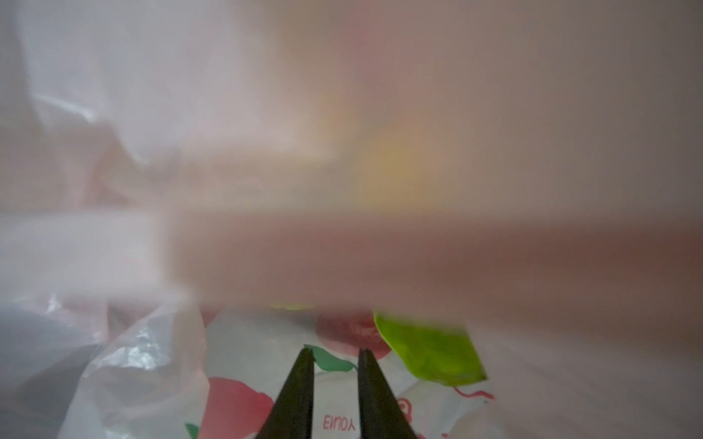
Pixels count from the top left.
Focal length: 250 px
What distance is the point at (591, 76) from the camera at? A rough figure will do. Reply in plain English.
The camera sees the point at (591, 76) at a depth of 0.16 meters.
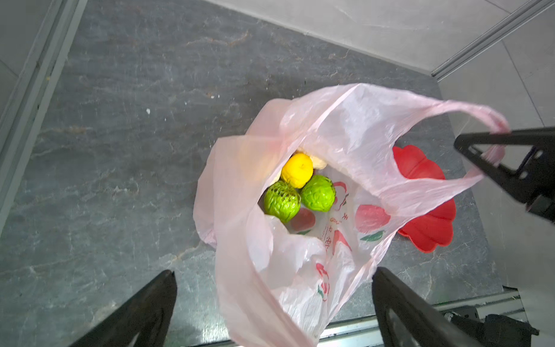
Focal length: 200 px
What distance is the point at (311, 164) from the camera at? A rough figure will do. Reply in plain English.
The camera sees the point at (311, 164) at a depth of 0.42 meters.
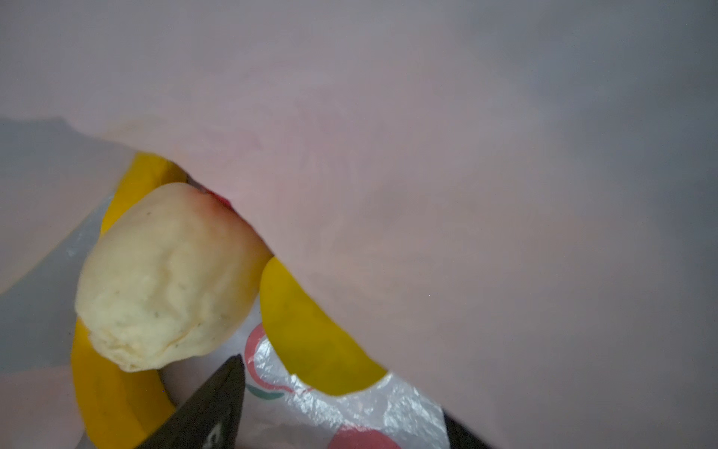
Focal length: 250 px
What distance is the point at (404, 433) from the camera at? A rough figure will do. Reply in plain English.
The camera sees the point at (404, 433) at a depth of 0.14 meters.
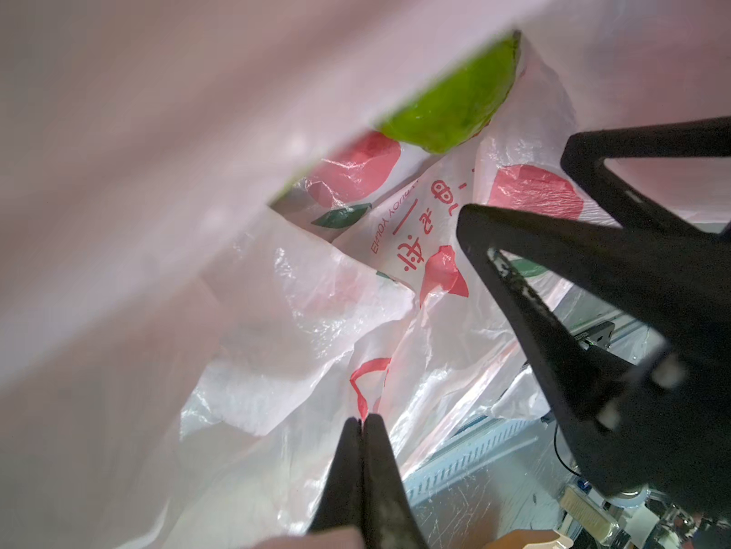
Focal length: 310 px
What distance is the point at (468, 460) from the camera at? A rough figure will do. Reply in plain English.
The camera sees the point at (468, 460) at a depth of 0.37 meters.
